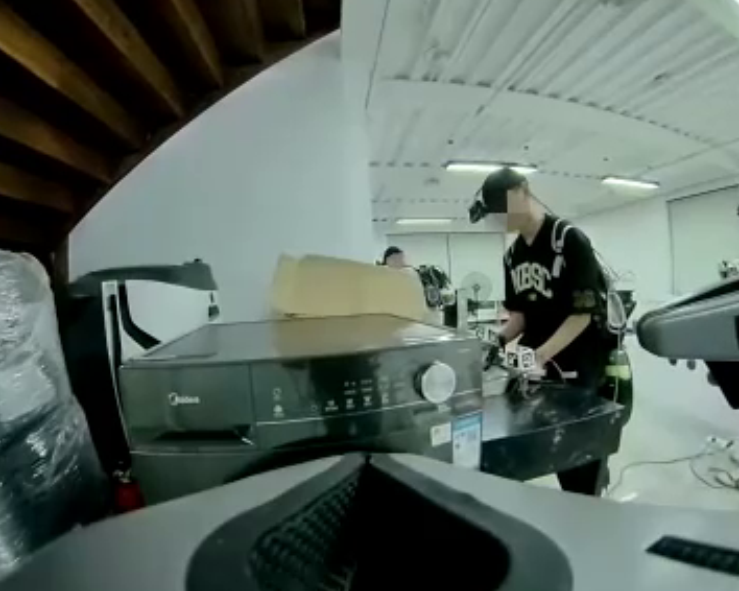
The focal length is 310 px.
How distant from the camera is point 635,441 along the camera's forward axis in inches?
73.97

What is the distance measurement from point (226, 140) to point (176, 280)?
2.822 feet

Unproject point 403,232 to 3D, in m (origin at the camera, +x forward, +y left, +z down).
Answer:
(5.631, -0.625, -1.138)

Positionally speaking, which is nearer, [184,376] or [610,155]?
[184,376]

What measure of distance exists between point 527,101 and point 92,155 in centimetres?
328.0

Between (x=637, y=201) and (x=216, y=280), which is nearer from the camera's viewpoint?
(x=216, y=280)

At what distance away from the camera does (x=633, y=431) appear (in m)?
2.016

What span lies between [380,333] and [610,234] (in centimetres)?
626.6

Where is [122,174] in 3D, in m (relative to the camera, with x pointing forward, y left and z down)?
(1.387, 1.338, -0.669)

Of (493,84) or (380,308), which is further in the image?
(493,84)

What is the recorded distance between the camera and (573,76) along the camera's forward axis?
2.070 m

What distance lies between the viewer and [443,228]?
5523 millimetres

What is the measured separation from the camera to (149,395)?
1.259 feet

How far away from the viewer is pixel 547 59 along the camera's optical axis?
1.912 m

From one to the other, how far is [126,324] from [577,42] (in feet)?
10.323

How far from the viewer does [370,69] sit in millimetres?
1798

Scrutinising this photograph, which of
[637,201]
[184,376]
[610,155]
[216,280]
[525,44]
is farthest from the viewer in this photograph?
[637,201]

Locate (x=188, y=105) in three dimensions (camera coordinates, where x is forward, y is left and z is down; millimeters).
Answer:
(1422, 971, -1041)

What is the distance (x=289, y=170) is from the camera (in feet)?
5.143

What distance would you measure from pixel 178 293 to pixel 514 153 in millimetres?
4018

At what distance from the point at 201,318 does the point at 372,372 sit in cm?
103.2

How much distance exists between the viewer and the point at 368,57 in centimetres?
167.9

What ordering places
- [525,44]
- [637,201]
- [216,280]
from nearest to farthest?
[216,280] < [525,44] < [637,201]
